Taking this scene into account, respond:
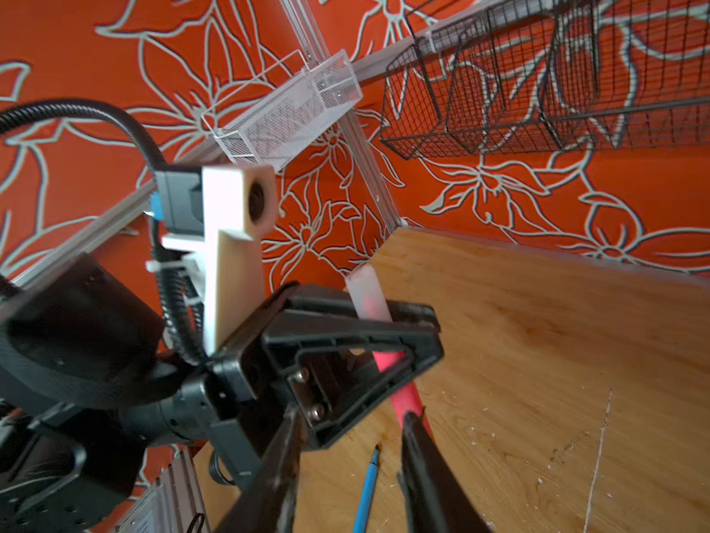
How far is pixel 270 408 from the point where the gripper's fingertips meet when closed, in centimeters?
6.9

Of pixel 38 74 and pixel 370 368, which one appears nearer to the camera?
pixel 370 368

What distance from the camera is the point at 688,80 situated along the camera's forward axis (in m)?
0.321

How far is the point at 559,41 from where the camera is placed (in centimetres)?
37.0

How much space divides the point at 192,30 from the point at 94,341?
58.0 cm

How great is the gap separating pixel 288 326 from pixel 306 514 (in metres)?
0.446

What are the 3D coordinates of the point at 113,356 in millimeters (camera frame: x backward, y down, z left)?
(-162, 46, 131)

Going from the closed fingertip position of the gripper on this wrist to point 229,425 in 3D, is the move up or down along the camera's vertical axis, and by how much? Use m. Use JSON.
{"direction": "down", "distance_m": 0.019}

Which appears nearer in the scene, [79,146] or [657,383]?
[657,383]

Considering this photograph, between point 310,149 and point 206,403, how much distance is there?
652mm

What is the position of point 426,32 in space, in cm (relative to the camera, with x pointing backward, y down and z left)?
(-44.1, -33.0, -10.7)

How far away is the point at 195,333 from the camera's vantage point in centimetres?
14.9

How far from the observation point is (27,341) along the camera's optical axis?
0.449 feet

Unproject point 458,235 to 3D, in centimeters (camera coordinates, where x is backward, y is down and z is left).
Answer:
(-73.7, -7.2, -25.3)

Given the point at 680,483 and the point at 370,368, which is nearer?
the point at 370,368

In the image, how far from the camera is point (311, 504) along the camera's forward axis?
1.502 feet

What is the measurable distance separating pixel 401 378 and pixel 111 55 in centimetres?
63.0

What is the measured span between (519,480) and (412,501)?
38.7 cm

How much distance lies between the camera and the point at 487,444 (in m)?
0.409

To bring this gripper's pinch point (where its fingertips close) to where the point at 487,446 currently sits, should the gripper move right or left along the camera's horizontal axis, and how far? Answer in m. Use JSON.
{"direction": "right", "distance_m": 0.179}

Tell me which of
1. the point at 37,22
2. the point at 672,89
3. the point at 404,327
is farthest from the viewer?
the point at 37,22

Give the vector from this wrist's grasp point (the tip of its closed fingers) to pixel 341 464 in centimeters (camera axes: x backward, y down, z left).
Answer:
(-38.3, 24.4, 2.0)

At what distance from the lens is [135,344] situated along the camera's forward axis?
0.171m

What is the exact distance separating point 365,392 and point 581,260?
558mm

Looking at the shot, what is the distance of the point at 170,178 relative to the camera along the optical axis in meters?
0.132

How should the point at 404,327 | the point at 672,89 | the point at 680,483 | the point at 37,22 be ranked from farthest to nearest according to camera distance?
the point at 37,22 > the point at 672,89 > the point at 680,483 > the point at 404,327

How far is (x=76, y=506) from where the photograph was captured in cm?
17.8
